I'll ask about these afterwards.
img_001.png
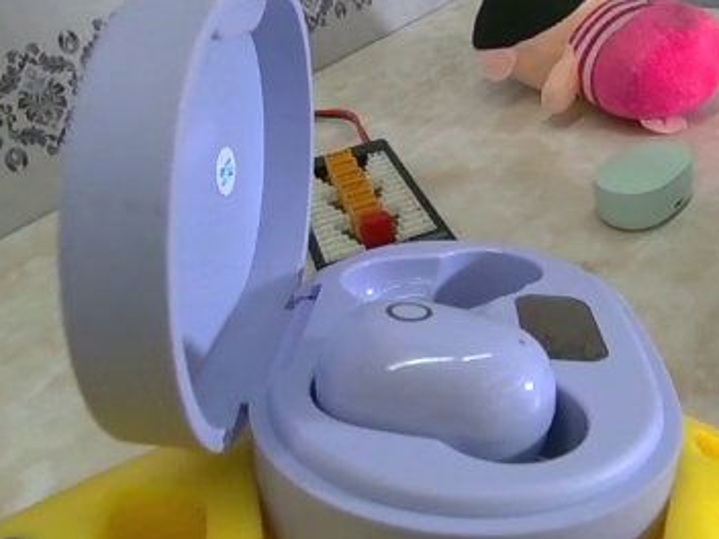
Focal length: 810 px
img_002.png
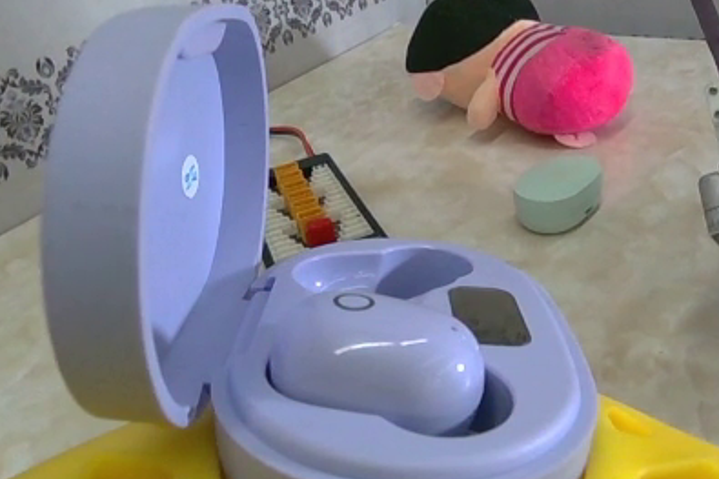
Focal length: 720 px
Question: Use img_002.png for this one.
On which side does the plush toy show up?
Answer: right

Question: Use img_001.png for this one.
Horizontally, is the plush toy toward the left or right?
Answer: right

